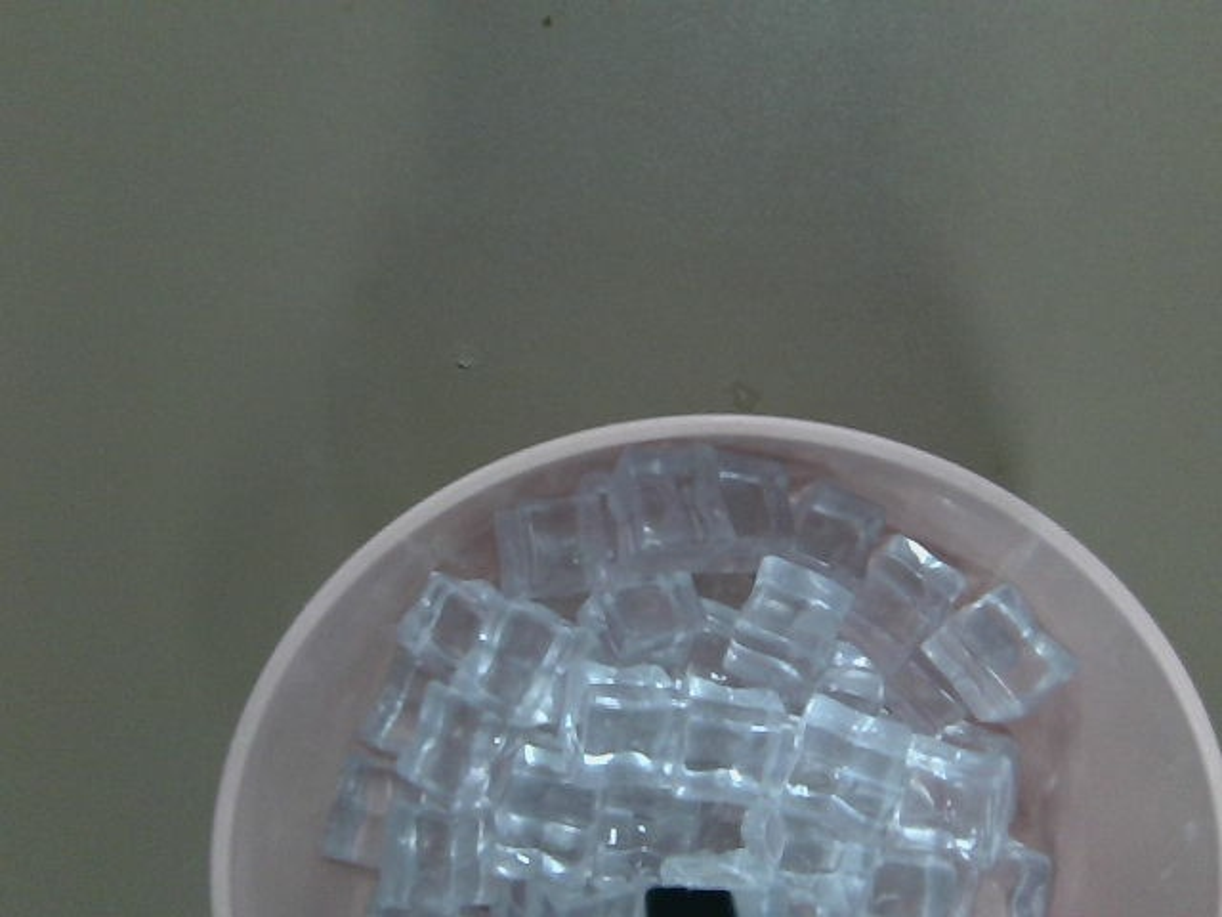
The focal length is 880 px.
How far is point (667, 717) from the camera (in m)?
0.202
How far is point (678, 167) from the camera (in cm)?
24.6
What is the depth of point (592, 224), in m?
0.249
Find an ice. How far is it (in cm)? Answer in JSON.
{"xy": [990, 648], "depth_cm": 20.3}
